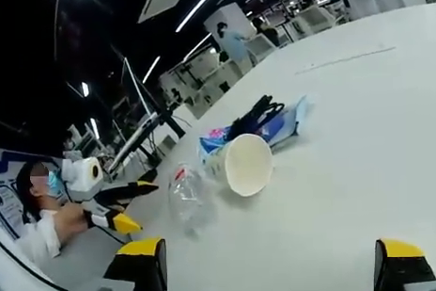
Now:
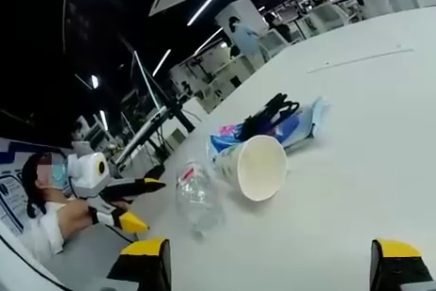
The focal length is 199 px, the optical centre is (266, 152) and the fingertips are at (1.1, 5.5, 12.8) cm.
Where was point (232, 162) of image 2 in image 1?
[220, 159]
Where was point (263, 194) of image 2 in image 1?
[251, 189]
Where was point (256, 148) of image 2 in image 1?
[242, 146]
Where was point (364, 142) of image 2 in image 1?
[346, 137]
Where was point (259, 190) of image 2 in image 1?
[247, 186]
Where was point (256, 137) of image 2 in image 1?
[243, 135]
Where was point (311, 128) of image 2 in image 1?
[295, 126]
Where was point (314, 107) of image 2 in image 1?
[298, 106]
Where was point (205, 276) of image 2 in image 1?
[199, 272]
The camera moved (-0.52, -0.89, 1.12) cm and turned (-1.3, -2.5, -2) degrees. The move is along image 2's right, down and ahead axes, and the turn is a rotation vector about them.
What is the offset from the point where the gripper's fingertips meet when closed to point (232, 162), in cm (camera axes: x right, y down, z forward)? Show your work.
Same point in image 1: (220, 159)
Lens distortion: small
Corrected for the turn = (220, 159) rotated by (1.3, 2.5, 2) degrees = (229, 153)
Shift in y = 153 - 162 = -9 px, too small to triangulate
Estimated depth: about 21.9 cm
Right of the camera = (x - centre x) * depth / focal length = (232 - 266) * 21.9 / 199 = -3.7 cm
Down from the camera = (y - centre y) * depth / focal length = (162 - 152) * 21.9 / 199 = 1.1 cm
From the fingertips = (right, down, depth) - fingertips = (-3.7, 1.1, 21.9) - (1.1, 5.5, 12.8) = (-4.8, -4.4, 9.1) cm
Between the fingers? no
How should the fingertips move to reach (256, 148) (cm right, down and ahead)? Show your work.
Same point in image 1: (242, 146)
Lens distortion: small
Corrected for the turn = (242, 146) rotated by (1.3, 2.5, 2) degrees = (251, 141)
Shift in y = 141 - 148 = -7 px, too small to triangulate
Estimated depth: about 22.0 cm
Right of the camera = (x - centre x) * depth / focal length = (256 - 266) * 22.0 / 199 = -1.1 cm
Down from the camera = (y - centre y) * depth / focal length = (148 - 152) * 22.0 / 199 = -0.4 cm
From the fingertips = (right, down, depth) - fingertips = (-1.1, -0.4, 22.0) - (1.1, 5.5, 12.8) = (-2.2, -5.9, 9.2) cm
Between the fingers? no
